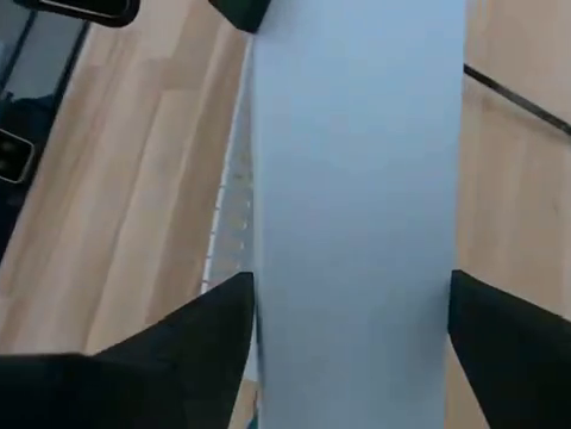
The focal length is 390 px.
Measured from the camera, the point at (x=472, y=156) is 22.3 centimeters away.
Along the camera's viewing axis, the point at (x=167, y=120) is 34.6 centimeters out.
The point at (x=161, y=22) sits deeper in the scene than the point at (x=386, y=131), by 30.5 centimeters.
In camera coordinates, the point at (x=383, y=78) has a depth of 8.7 centimeters.
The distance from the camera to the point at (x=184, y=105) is 34.2 centimeters.
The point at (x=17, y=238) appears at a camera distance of 38.4 centimeters.
